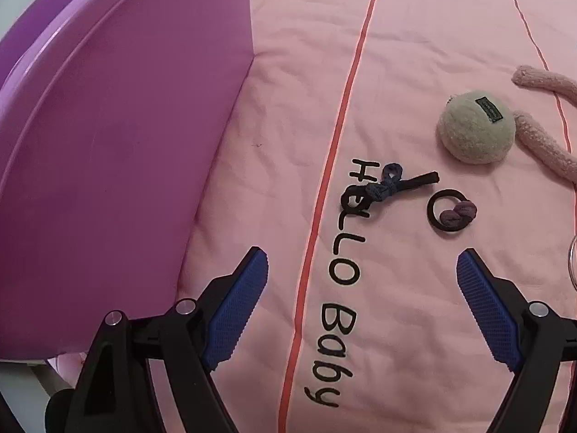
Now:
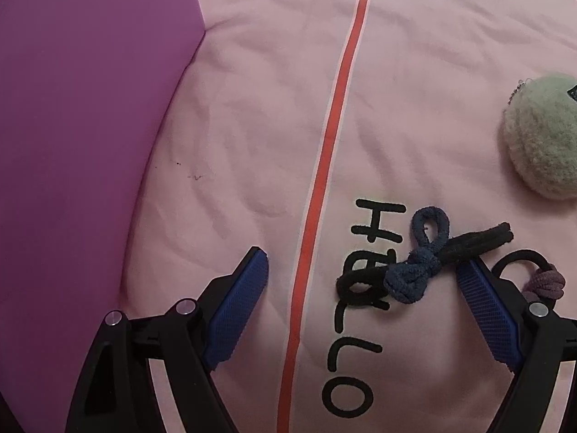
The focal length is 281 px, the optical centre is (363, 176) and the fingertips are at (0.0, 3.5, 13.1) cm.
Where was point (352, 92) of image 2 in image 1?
[351, 103]
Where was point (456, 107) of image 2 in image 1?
[412, 112]
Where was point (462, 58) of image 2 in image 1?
[419, 83]
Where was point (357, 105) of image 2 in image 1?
[354, 110]
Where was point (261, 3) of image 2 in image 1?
[293, 42]
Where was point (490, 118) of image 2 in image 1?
[433, 118]
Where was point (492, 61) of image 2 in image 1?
[440, 85]
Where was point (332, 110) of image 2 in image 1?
[340, 112]
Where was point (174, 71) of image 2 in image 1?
[236, 81]
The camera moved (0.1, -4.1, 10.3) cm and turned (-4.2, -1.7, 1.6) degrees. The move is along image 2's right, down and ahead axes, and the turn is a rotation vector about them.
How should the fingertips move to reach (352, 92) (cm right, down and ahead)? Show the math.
Match in image 1: (351, 103)
Lens distortion: too large to triangulate
Depth by eye ≈ 14.3 cm
Right of the camera = (x − centre x) × depth / focal length = (352 − 363) × 14.3 / 281 = -0.6 cm
Down from the camera = (y − centre y) × depth / focal length = (92 − 176) × 14.3 / 281 = -4.3 cm
From the fingertips = (right, down, depth) − fingertips = (-0.6, -4.3, 14.3) − (0.0, 3.5, 13.1) = (-0.6, -7.8, 1.2) cm
If I closed now, would that point be between the fingertips? no
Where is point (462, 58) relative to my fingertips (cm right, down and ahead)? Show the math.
Match in image 1: (419, 83)
Lens distortion: too large to triangulate
Depth by eye ≈ 15.4 cm
Right of the camera ≈ 6.1 cm
Down from the camera ≈ -7.2 cm
From the fingertips = (right, down, depth) − fingertips = (6.1, -7.2, 15.4) − (0.0, 3.5, 13.1) = (6.1, -10.7, 2.3) cm
If I closed now, would that point be between the fingertips? no
